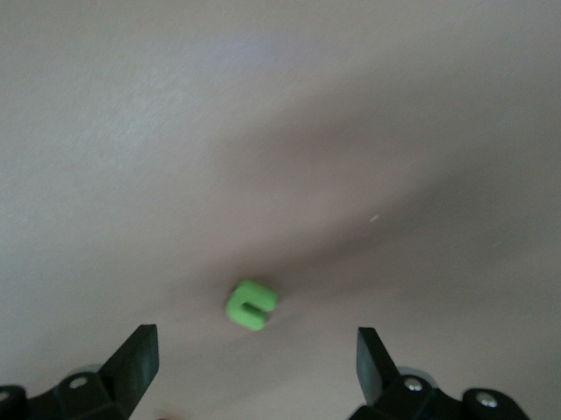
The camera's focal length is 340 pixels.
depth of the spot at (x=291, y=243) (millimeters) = 190
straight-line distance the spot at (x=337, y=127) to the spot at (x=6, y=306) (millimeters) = 221
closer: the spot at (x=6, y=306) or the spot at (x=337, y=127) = spot at (x=337, y=127)
